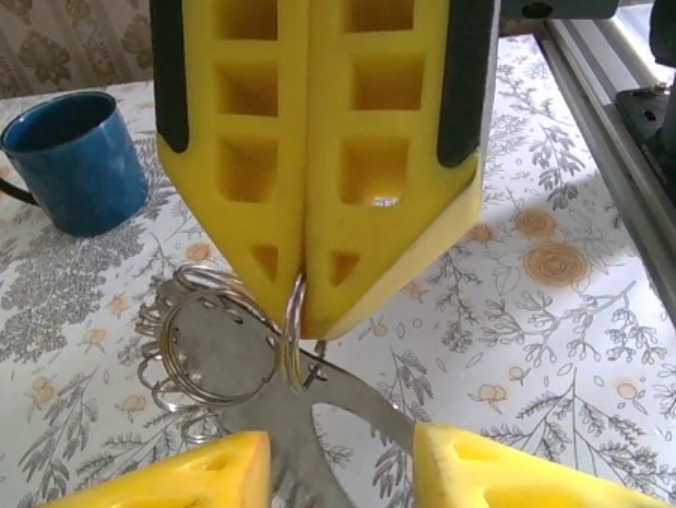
Which is the more faraway one, the surface at (176, 42) or the surface at (664, 379)? the surface at (664, 379)
Would you say the surface at (442, 484) sits under 37mm away from the camera? no
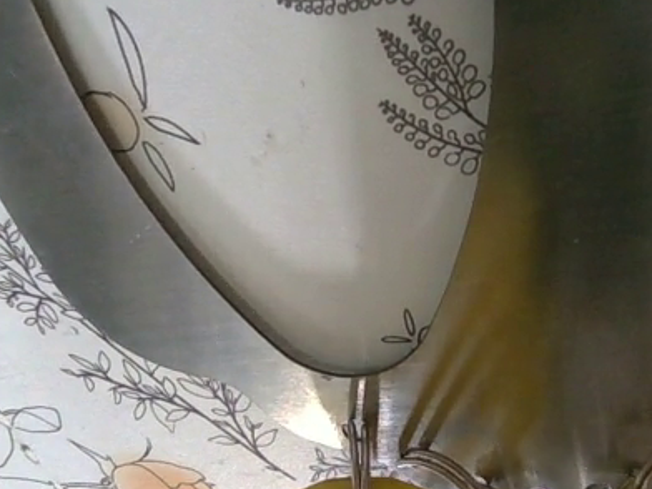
Would you say the surface at (556, 461) sits under 40mm away from the camera? no
